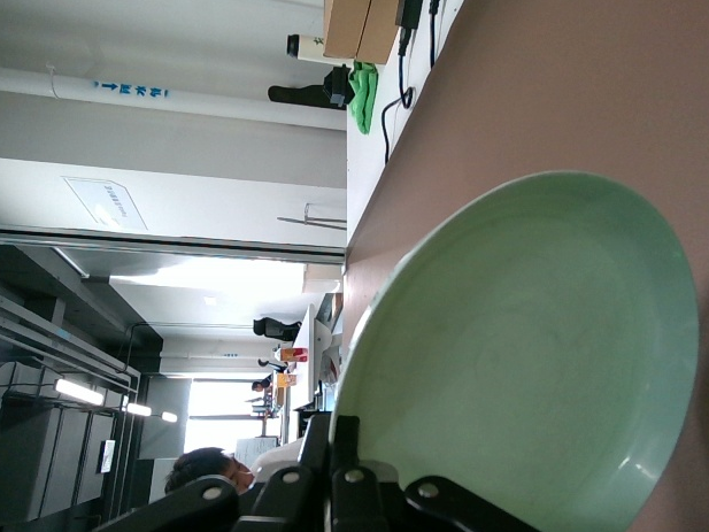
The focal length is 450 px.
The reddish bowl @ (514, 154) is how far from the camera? This image doesn't seem to have a reddish bowl in it.
Tell me the distance from the viewpoint to point (182, 36). 87.5 inches
Tell me how far into the scene the green plate @ (529, 361) sits, measured from the camera. 6.6 inches
